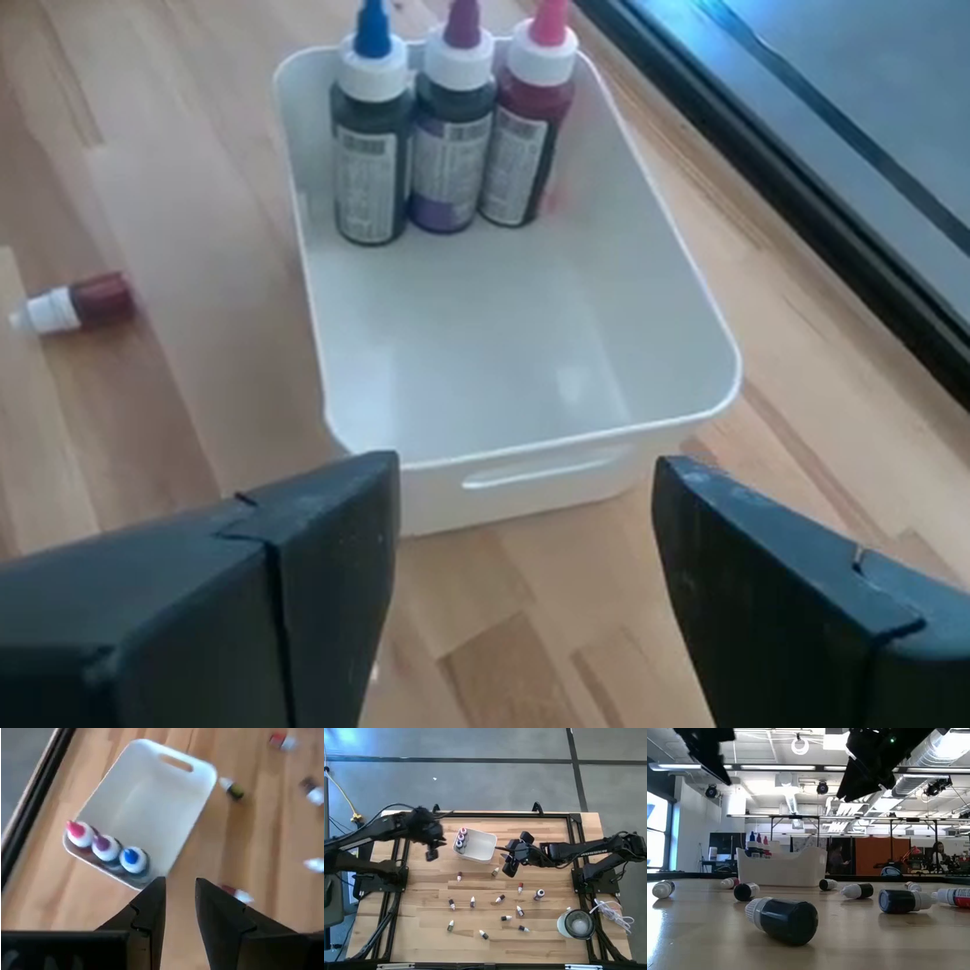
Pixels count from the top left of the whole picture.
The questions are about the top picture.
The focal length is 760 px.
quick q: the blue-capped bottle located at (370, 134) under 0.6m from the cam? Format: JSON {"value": true}
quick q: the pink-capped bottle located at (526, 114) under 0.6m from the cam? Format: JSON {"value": true}
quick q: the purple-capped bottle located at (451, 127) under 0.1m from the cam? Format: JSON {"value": false}
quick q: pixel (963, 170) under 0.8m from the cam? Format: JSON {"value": false}
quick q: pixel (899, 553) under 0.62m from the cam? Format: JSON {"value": true}
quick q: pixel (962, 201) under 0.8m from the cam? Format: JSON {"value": false}
